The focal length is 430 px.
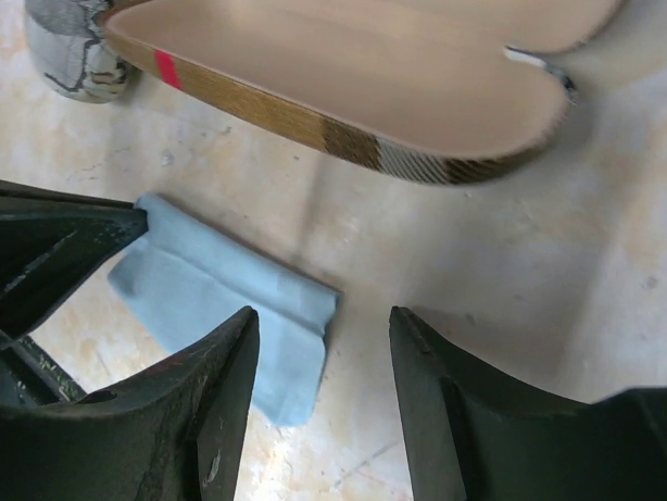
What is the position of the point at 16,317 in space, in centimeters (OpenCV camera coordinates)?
(-13.9, 3.0, 18.5)

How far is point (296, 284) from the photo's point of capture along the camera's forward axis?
0.176m

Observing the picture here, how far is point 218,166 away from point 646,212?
16.2 centimetres

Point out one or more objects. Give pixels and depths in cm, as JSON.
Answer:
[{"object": "brown case", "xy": [349, 69], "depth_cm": 15.6}]

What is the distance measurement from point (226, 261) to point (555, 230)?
0.443 feet

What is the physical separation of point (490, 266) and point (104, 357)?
9.25 inches

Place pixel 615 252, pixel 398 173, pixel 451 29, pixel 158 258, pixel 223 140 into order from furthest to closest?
pixel 158 258, pixel 223 140, pixel 451 29, pixel 615 252, pixel 398 173

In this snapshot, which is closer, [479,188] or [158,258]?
[479,188]

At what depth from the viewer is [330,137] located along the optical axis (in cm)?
10.1

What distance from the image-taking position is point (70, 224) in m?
0.189

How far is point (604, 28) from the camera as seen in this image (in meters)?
0.114

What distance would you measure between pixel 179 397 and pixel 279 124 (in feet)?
0.229

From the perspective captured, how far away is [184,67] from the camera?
125mm

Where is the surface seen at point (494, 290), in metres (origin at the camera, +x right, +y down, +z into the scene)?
(0.051, 0.013, 0.134)

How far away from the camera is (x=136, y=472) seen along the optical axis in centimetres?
5.6

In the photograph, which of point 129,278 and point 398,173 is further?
point 129,278

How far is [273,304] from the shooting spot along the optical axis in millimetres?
181

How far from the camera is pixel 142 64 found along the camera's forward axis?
0.454 ft
